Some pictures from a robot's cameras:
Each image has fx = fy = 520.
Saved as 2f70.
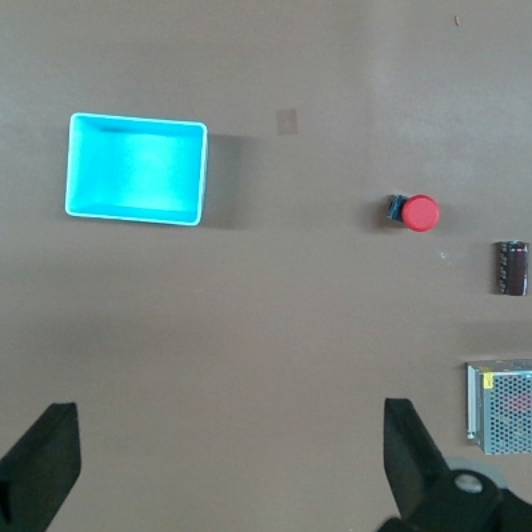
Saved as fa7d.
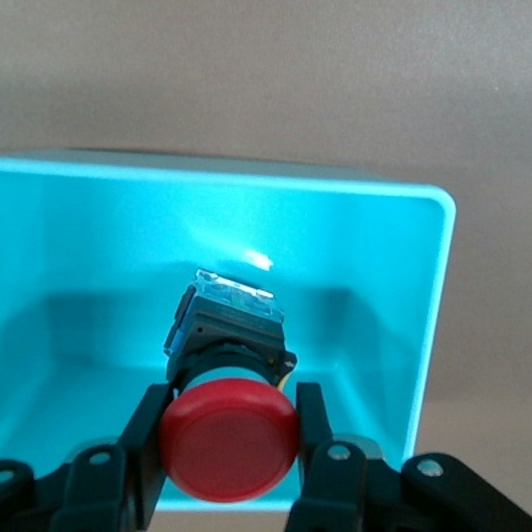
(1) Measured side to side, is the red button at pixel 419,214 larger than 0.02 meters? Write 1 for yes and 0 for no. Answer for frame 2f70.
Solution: 1
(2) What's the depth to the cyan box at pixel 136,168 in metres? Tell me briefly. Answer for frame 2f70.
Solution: 0.609 meters, roughly.
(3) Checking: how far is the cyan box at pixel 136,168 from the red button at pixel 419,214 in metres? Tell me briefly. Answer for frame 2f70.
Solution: About 0.324 meters.
